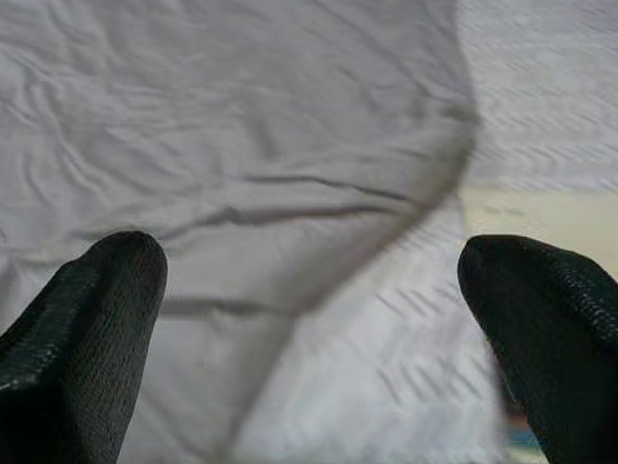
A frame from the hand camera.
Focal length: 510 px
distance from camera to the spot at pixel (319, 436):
37 cm
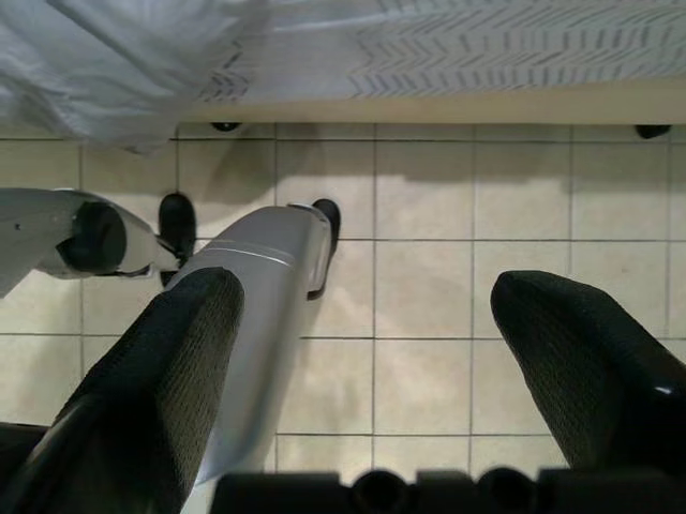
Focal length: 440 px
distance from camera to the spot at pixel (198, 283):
9 cm
